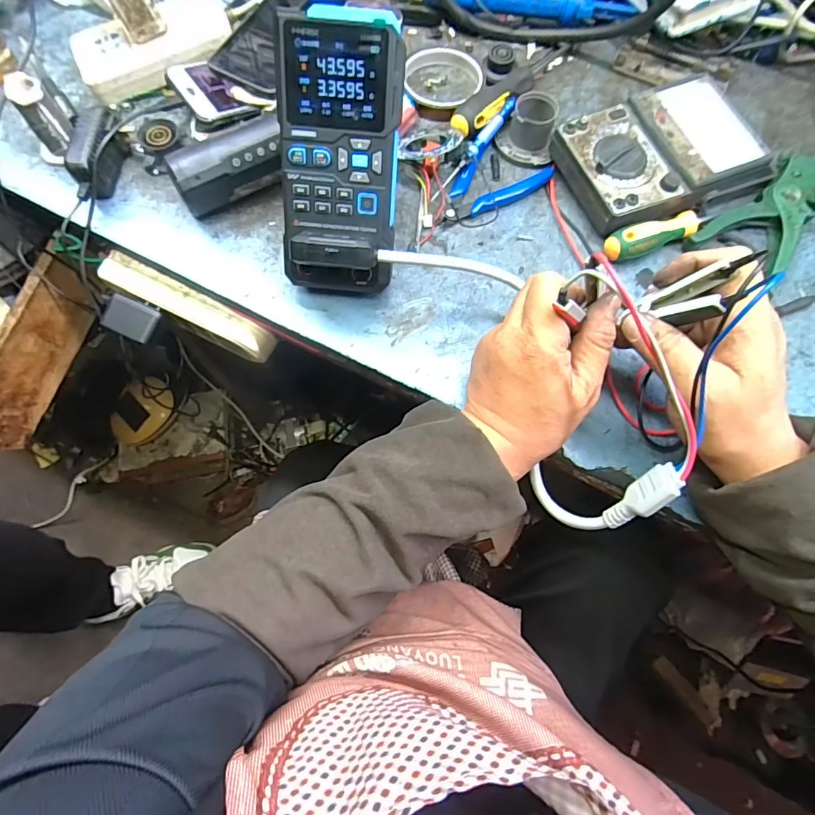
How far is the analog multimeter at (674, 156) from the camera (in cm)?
44.3
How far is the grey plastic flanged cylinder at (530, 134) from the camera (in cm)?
46.5
